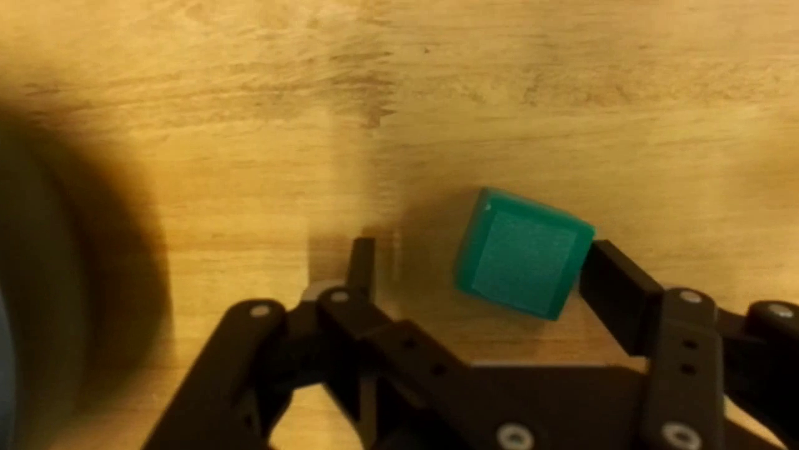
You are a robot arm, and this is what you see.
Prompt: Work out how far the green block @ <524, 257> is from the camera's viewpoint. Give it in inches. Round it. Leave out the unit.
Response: 5

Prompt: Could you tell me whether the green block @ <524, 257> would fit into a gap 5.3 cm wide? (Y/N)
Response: Y

